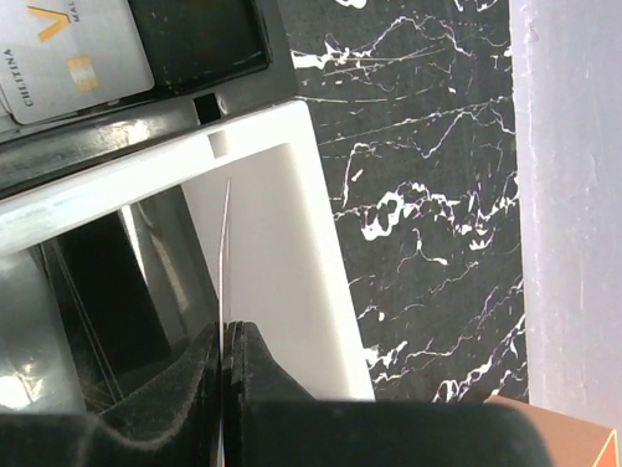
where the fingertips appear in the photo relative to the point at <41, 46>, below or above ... Below.
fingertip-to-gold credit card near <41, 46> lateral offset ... Left: 6.0 centimeters.
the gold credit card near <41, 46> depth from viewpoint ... 16.0 centimeters.
